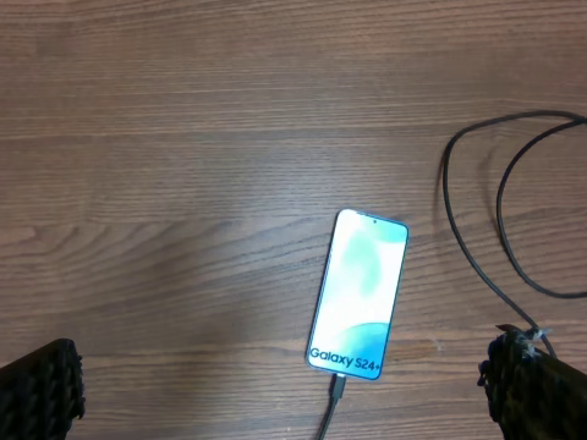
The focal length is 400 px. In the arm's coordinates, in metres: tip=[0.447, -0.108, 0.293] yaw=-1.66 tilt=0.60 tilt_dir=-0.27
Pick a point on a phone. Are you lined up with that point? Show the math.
Phone: at (362, 276)
Going straight down, the gripper lands at: (233, 294)
Gap right in the image ~ 0.126 m
Gap up in the image ~ 0.018 m
Image right, in the arm's axes = (cos(yaw), sin(yaw)) = (cos(-1.66), sin(-1.66)) = (-0.089, -0.996)
Image up, in the arm's axes = (-sin(yaw), cos(yaw)) = (0.996, -0.089)
Move = gap right * image right + gap up * image up = 0.126 * (-0.089, -0.996) + 0.018 * (0.996, -0.089) = (0.007, -0.127) m
New position = tip + move = (0.447, -0.108) + (0.007, -0.127) = (0.454, -0.235) m
Distance to move = sqrt(0.007**2 + (-0.127)**2) = 0.127 m
Lined up (within 0.02 m)? 0.127 >= 0.02, so no
